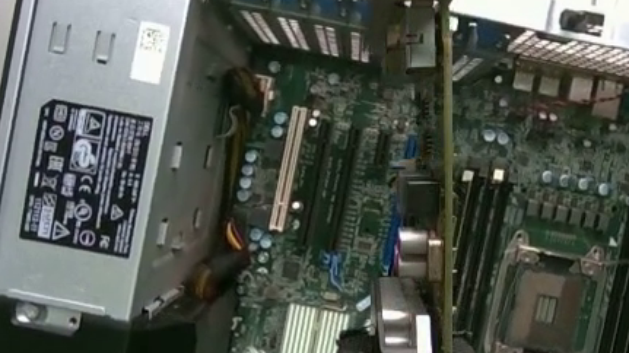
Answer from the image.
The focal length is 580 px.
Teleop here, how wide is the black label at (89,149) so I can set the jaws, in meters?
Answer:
Roughly 0.049 m.
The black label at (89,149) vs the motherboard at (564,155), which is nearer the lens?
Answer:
The black label.
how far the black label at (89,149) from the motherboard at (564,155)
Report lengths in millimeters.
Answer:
Roughly 304 mm.
